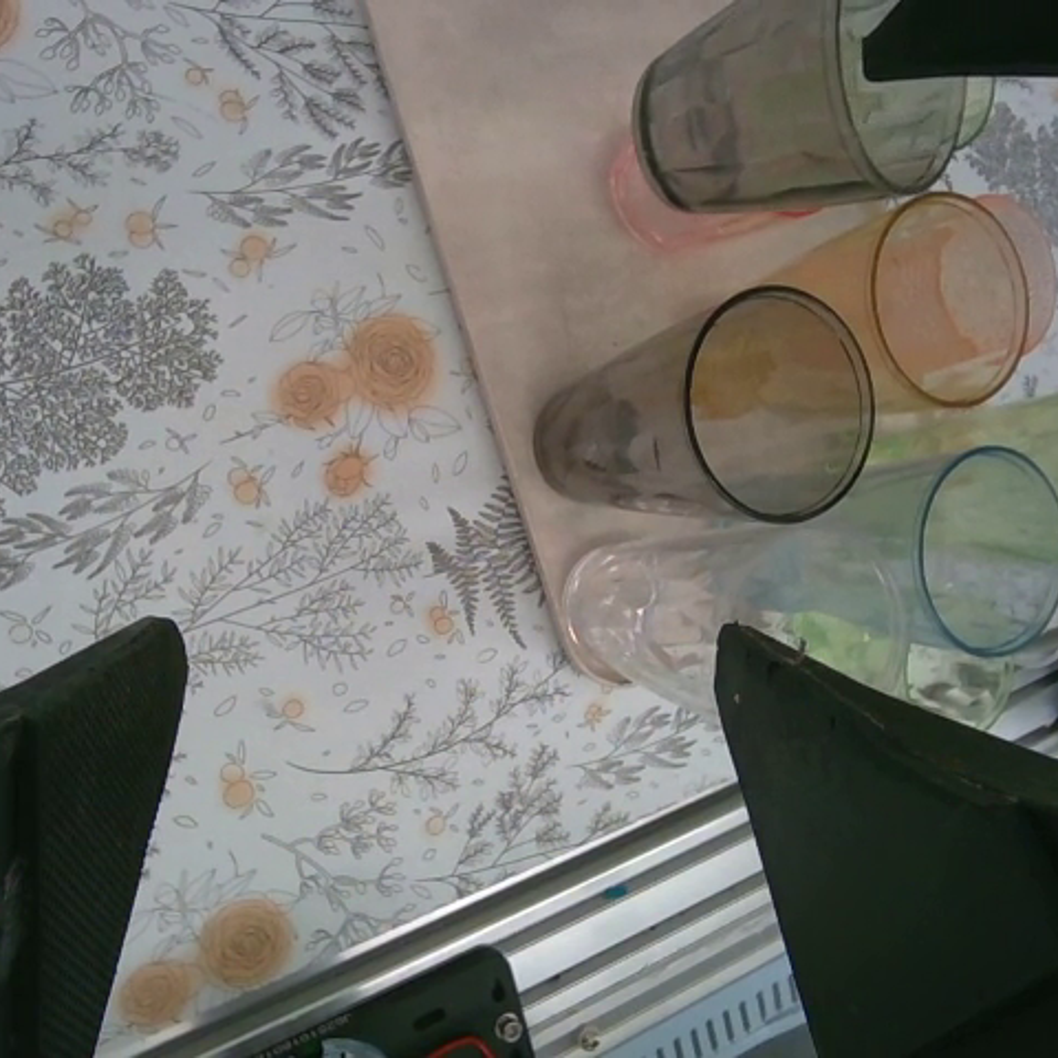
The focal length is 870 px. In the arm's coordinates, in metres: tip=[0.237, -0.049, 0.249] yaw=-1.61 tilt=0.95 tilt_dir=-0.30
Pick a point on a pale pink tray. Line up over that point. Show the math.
Pale pink tray: pixel (514, 89)
Spot straight below the gripper: (266, 591)
Gap right in the image ≈ 0.116 m
Gap up in the image ≈ 0.244 m
Image right, in the arm's axes = (cos(yaw), sin(yaw)) = (cos(-1.61), sin(-1.61)) = (-0.039, -0.999)
Image up, in the arm's axes = (-sin(yaw), cos(yaw)) = (0.999, -0.039)
Move = gap right × image right + gap up × image up = 0.116 × (-0.039, -0.999) + 0.244 × (0.999, -0.039) = (0.239, -0.125) m
New position = tip + move = (0.237, -0.049) + (0.239, -0.125) = (0.476, -0.174) m
Length of the move = √(0.239² + (-0.125)²) = 0.270 m
Already lined up (within 0.02 m)? 0.270 ≥ 0.02, so no
